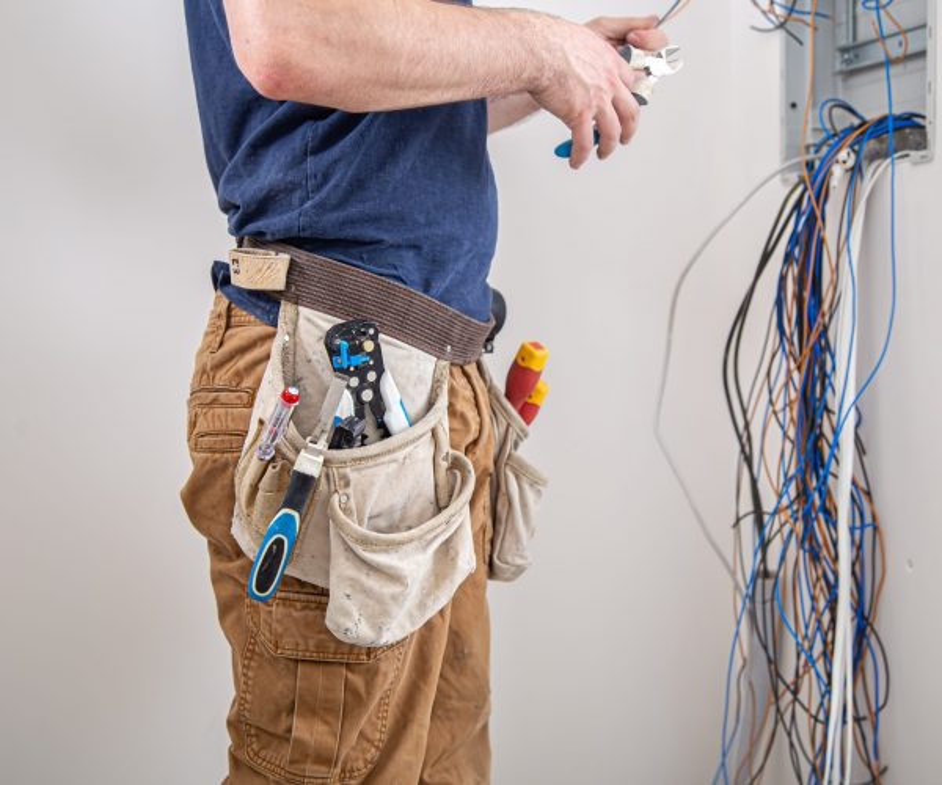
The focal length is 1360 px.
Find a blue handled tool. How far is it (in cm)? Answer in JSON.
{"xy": [294, 503], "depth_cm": 134.0}
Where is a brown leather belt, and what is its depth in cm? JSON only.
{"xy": [358, 297], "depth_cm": 143.3}
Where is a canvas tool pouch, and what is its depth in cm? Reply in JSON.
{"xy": [365, 492], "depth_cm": 138.2}
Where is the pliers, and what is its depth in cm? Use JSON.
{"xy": [644, 83], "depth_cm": 157.3}
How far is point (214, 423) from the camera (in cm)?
145.7
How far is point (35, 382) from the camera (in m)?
1.860
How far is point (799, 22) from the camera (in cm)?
219.7
